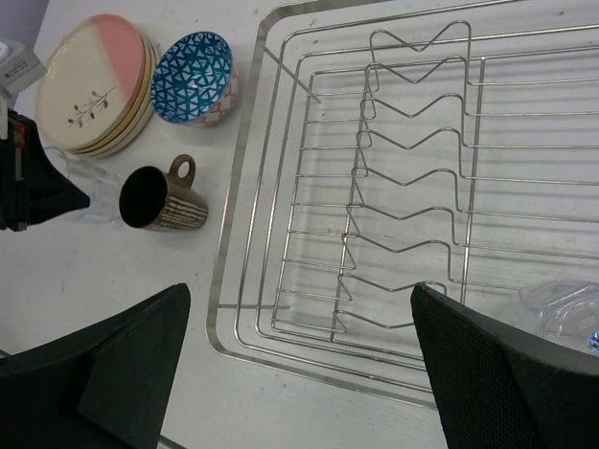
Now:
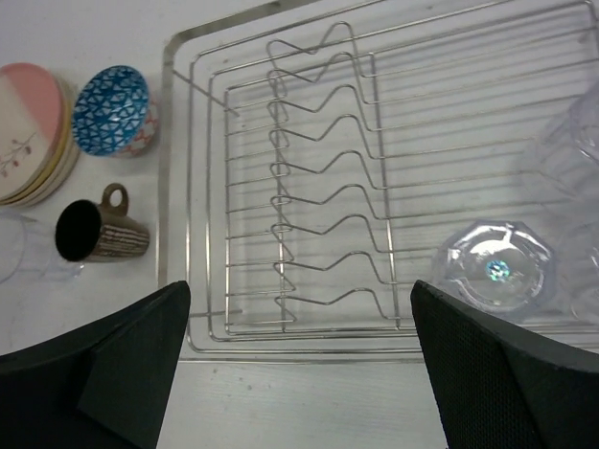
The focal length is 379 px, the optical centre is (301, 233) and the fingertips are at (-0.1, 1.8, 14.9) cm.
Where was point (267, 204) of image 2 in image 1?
[336, 204]
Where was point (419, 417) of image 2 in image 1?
out of view
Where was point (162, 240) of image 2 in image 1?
[226, 221]
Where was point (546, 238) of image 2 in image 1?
out of view
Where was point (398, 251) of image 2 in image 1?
[471, 282]
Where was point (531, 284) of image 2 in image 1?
out of view
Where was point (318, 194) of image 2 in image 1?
[394, 204]
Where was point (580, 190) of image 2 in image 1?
out of view
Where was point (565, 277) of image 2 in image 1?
out of view
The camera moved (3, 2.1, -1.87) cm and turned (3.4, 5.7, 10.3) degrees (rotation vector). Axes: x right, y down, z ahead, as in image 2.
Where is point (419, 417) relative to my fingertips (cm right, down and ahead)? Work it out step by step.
Same point in image 1: out of view, so can't triangulate
Estimated depth ≈ 33.5 cm
Right of the camera ≈ 10.6 cm
Down from the camera ≈ 16.5 cm
From the fingertips = (right, down, depth) - fingertips = (10.6, 16.5, 33.5) - (-0.1, 1.8, 14.9) = (10.7, 14.7, 18.6) cm
Between the fingers? no
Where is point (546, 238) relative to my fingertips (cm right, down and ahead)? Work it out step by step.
Same point in image 1: out of view, so can't triangulate
Estimated depth ≈ 31.4 cm
Right of the camera ≈ 20.7 cm
Down from the camera ≈ 0.4 cm
From the fingertips = (right, down, depth) - fingertips = (20.7, 0.4, 31.4) - (-0.1, 1.8, 14.9) = (20.8, -1.4, 16.5) cm
Between the fingers? no
